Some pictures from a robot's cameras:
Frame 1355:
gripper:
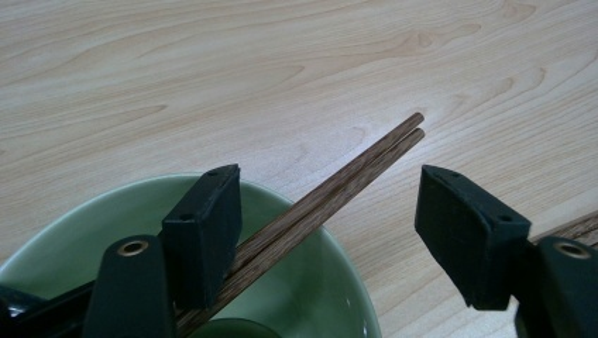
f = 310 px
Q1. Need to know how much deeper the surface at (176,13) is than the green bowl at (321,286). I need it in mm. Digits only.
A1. 120

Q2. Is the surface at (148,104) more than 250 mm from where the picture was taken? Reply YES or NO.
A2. NO

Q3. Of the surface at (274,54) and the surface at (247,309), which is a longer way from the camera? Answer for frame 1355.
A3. surface at (274,54)

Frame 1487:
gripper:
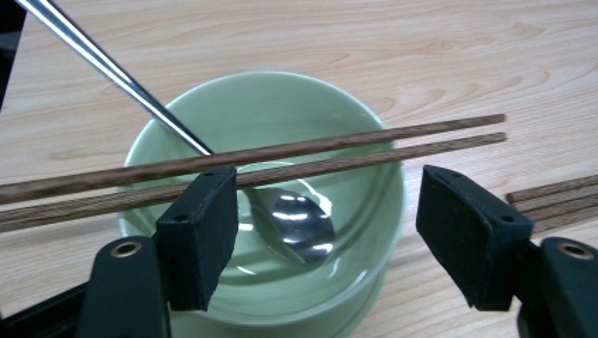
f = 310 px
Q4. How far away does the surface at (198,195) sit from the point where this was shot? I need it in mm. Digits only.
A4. 79

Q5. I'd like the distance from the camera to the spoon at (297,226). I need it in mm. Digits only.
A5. 157

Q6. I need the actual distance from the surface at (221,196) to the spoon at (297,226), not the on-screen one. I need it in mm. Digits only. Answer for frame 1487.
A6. 80

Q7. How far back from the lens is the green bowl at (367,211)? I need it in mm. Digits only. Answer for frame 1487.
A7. 156

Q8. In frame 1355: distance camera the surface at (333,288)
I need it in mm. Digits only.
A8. 106

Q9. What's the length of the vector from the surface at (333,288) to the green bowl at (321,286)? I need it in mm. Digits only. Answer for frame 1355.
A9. 8

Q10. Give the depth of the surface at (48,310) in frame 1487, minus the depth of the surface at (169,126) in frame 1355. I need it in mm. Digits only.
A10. -133

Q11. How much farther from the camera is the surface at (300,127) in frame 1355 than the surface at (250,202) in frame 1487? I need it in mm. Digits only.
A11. 40

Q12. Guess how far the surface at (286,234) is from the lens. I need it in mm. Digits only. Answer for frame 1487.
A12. 154

